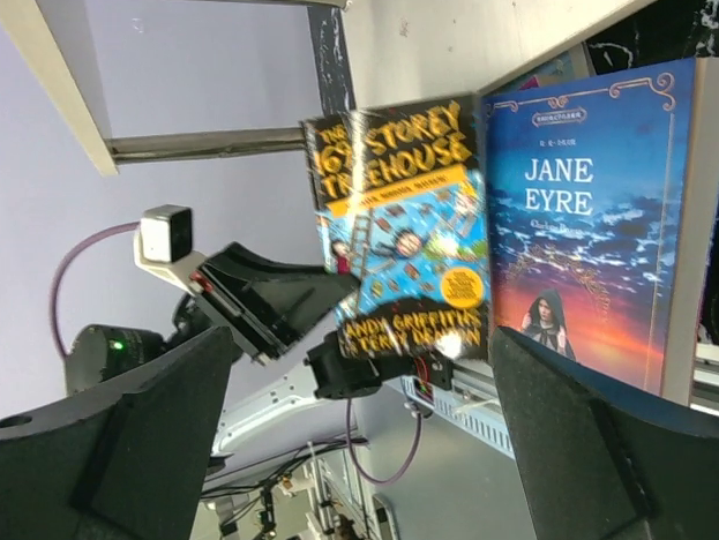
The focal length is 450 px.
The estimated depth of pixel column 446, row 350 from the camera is 36.1 cm.
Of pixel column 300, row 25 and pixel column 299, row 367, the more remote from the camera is pixel column 300, row 25.
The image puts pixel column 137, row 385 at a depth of 9.4 cm.
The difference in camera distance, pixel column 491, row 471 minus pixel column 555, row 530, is 43.7 cm.
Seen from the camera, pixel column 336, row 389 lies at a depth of 57.8 cm.
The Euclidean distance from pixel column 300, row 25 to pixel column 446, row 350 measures 77.0 cm.
